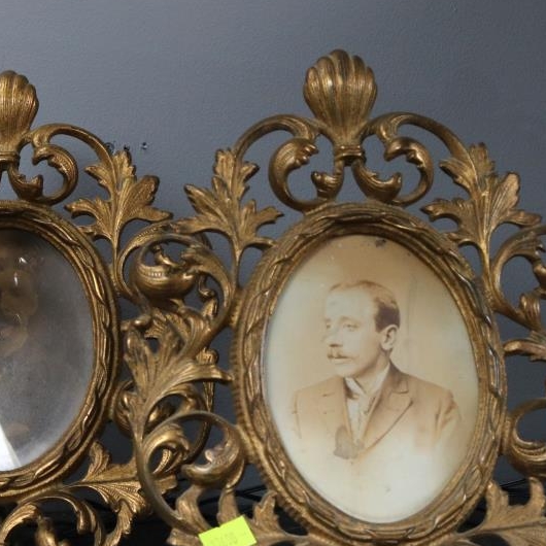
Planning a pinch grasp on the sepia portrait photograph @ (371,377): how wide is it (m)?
Roughly 0.095 m.
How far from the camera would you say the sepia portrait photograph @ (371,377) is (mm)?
866 mm.
